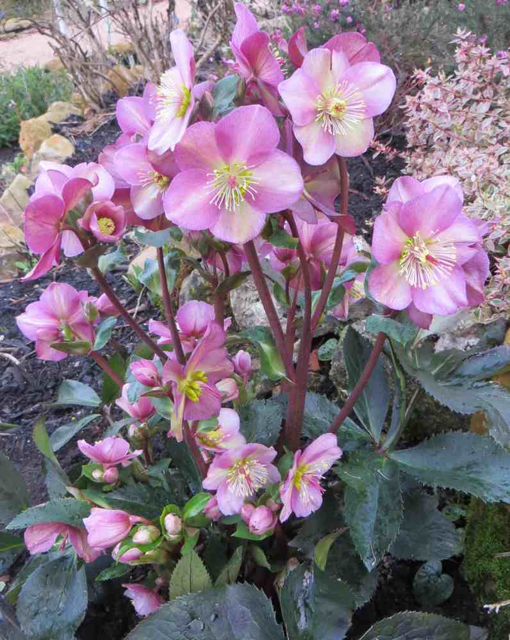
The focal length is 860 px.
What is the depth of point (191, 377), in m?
0.541
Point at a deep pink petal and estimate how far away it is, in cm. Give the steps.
Position in the image: (246, 134)
Edge pixels: (218, 147), (275, 121)
Apparent size = √((275 - 218)² + (147 - 121)²) = 63 px
Actual size ≈ 3.4 cm
Distance = focal length × actual size / apparent size = 860 × 3.4 / 63 = 46.4 cm
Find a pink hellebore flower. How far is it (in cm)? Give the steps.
Position in the image: (427, 251)
Edge pixels: (422, 182), (428, 326)
Apparent size = √((428 - 422)² + (326 - 182)²) = 144 px
Actual size ≈ 8.4 cm
Distance = focal length × actual size / apparent size = 860 × 8.4 / 144 = 50.2 cm
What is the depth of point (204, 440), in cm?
59.1
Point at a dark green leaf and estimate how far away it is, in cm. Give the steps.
Position in the image: (371, 504)
Edge pixels: (368, 451), (375, 565)
Apparent size = √((375 - 368)² + (565 - 451)²) = 114 px
Actual size ≈ 7.7 cm
Distance = focal length × actual size / apparent size = 860 × 7.7 / 114 = 58.1 cm
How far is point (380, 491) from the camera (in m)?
0.589
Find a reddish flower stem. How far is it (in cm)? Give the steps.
Position in the image: (302, 356)
Edge pixels: (290, 214), (296, 450)
Apparent size = √((296 - 290)² + (450 - 214)²) = 236 px
Actual size ≈ 16.2 cm
Distance = focal length × actual size / apparent size = 860 × 16.2 / 236 = 59.0 cm
